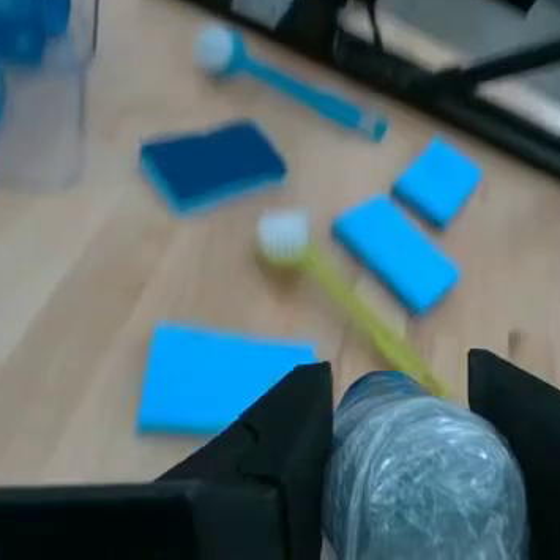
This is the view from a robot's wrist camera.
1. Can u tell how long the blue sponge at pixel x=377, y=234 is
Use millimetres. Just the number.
102
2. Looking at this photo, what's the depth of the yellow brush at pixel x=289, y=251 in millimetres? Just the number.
365
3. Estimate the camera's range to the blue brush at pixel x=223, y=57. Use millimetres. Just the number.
463
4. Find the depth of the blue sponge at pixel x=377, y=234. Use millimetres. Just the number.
423
